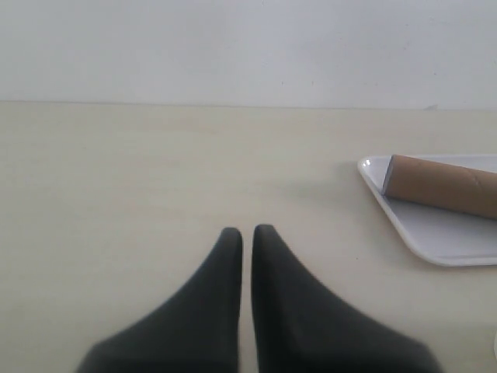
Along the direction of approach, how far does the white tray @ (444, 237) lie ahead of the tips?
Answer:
9.6 in.
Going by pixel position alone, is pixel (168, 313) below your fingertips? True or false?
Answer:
True.
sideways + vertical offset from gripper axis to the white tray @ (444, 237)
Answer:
7.9 in to the right and 5.2 in down.
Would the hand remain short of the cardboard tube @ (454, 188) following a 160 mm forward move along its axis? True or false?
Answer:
True.
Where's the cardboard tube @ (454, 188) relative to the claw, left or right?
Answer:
Right.
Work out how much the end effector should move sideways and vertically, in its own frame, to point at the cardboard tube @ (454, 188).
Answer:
8.6 in to the right and 3.6 in down.
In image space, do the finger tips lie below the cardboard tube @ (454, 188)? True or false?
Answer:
True.
